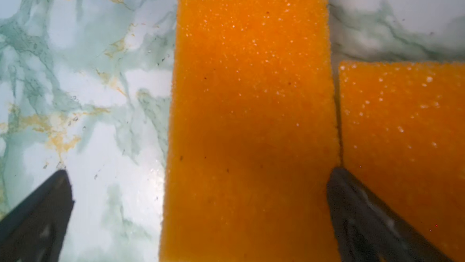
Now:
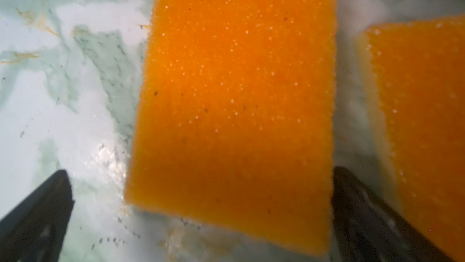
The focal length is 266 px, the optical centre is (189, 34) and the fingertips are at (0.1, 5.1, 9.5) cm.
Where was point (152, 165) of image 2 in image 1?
[183, 227]
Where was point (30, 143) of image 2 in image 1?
[101, 185]
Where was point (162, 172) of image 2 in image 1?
[193, 232]
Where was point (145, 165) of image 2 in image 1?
[177, 227]
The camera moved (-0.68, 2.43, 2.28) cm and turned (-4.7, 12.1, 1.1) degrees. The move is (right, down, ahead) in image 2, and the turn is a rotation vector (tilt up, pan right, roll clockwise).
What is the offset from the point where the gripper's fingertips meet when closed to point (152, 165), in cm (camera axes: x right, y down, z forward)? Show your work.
Same point in image 1: (183, 227)
Lens distortion: small, but non-square pixels can throw off triangulation
Depth by eye ≈ 9.8 cm
Right of the camera ≈ -1.4 cm
Down from the camera ≈ 4.5 cm
From the fingertips = (right, down, depth) − fingertips = (-1.4, 4.5, 9.8) − (0.1, 5.1, 9.5) = (-1.5, -0.6, 0.3) cm
Between the fingers? yes
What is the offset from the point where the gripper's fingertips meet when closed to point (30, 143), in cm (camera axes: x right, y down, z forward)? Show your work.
Same point in image 1: (101, 185)
Lens distortion: small, but non-square pixels can throw off triangulation
Depth by eye ≈ 13.5 cm
Right of the camera ≈ -8.1 cm
Down from the camera ≈ 5.2 cm
From the fingertips = (right, down, depth) − fingertips = (-8.1, 5.2, 13.5) − (0.1, 5.1, 9.5) = (-8.2, 0.1, 4.0) cm
Between the fingers? no
